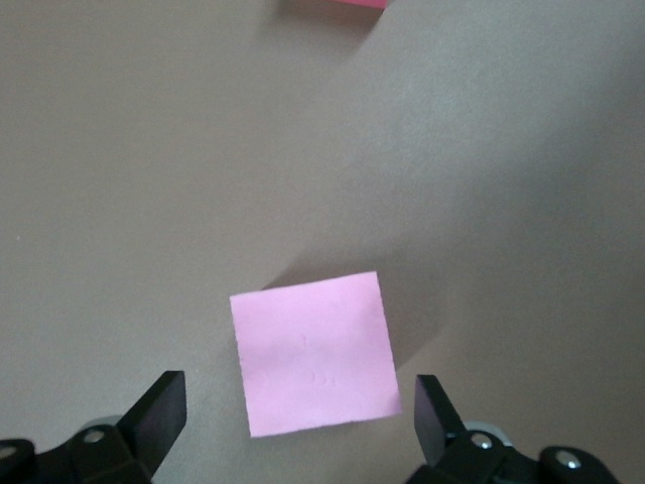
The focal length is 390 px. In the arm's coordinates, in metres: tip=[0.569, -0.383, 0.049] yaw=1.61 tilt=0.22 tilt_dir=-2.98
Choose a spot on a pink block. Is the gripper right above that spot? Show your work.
Pink block: at (313, 352)
Spot straight below the gripper: (301, 394)
Error right in the image ≈ 0.006 m
Error up in the image ≈ 0.018 m
Image right, in the arm's axes = (cos(yaw), sin(yaw)) = (cos(1.61), sin(1.61)) = (-0.039, 0.999)
Image up, in the arm's axes = (-sin(yaw), cos(yaw)) = (-0.999, -0.039)
Move = error right × image right + error up × image up = 0.006 × (-0.039, 0.999) + 0.018 × (-0.999, -0.039) = (-0.018, 0.005) m
Target = tip + move = (0.569, -0.383) + (-0.018, 0.005) = (0.551, -0.378) m
Length of the move = √((-0.018)² + 0.005²) = 0.019 m
Lined up (within 0.02 m)? 0.019 < 0.02, so yes
